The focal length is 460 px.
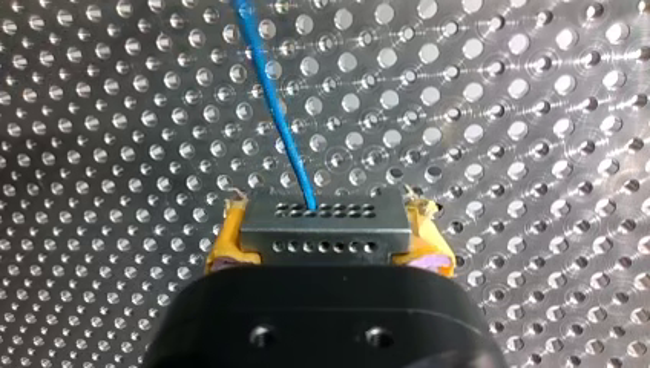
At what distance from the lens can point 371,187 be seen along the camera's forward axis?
25.1cm

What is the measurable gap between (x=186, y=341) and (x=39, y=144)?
0.920 ft

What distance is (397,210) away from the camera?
0.120 metres

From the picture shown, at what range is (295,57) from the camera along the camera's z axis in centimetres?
23.8

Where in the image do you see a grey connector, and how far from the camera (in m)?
(325, 229), 0.113 m

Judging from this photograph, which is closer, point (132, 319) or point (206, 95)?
point (206, 95)

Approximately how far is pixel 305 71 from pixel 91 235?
187mm

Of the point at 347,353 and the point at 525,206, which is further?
the point at 525,206

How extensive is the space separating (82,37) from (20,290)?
7.92 inches

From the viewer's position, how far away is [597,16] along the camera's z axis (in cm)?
20.1

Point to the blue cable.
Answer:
(276, 114)

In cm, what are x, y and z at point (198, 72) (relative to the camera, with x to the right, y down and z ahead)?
(-6.9, -6.4, 25.3)

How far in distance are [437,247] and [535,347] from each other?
18.1 centimetres

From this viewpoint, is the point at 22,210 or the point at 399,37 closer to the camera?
the point at 399,37

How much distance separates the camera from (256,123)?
255 millimetres

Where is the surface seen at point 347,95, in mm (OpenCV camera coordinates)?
(12, -49, 238)

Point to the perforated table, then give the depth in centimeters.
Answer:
(498,114), 22.4 centimeters

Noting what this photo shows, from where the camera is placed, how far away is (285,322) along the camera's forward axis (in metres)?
0.075

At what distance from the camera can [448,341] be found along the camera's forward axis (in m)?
0.072

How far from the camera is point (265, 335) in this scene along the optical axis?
2.92 inches
